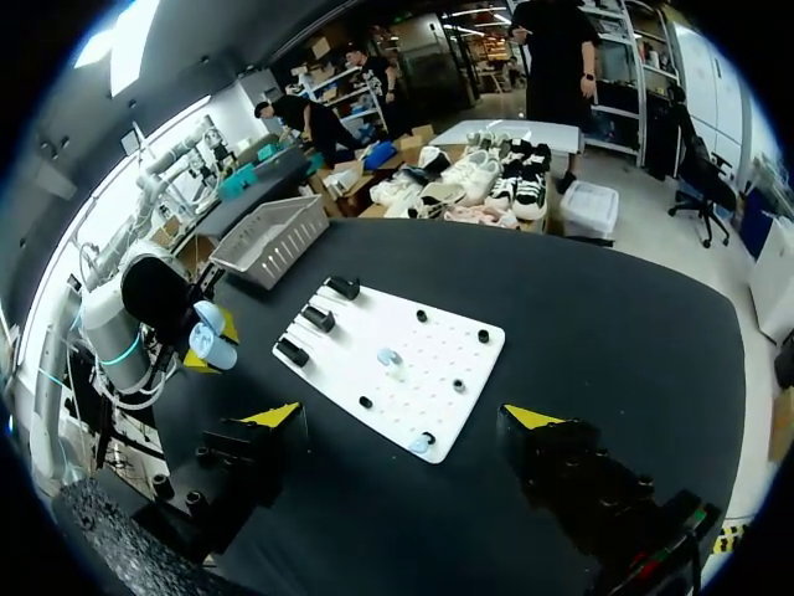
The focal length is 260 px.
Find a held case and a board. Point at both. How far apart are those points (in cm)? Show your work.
Held case: pixel (214, 344), depth ≈ 16.4 cm
Board: pixel (449, 344), depth ≈ 28.5 cm
Gap across the image ≈ 19.8 cm
Depth gap = 28.5 - 16.4 = 12.1 cm
Straight-line distance = √(gap across the image² + depth gap²) = √(19.8² + 12.1²) = 23.2 cm
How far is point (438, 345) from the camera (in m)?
0.289
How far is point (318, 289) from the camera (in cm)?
43.9
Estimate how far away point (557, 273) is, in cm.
30.1
